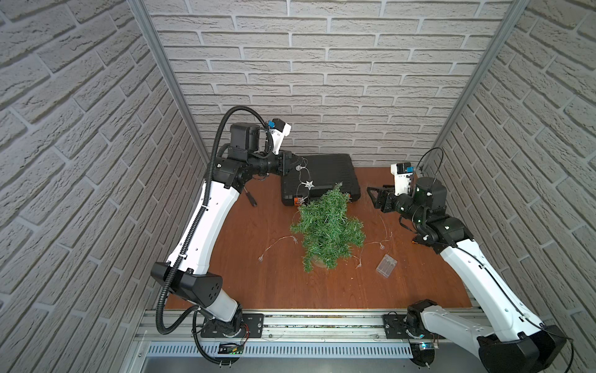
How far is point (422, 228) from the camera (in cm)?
52.7
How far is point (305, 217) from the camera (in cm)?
66.6
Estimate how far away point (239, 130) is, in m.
0.495
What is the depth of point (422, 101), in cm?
97.9
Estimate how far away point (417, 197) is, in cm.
55.0
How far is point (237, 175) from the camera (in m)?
0.467
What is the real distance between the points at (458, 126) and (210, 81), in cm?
108.3
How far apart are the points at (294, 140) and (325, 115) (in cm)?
21.0
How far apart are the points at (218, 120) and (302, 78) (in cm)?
43.9
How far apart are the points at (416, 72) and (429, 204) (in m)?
0.623
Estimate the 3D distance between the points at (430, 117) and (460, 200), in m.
0.394
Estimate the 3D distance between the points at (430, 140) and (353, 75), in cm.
54.4
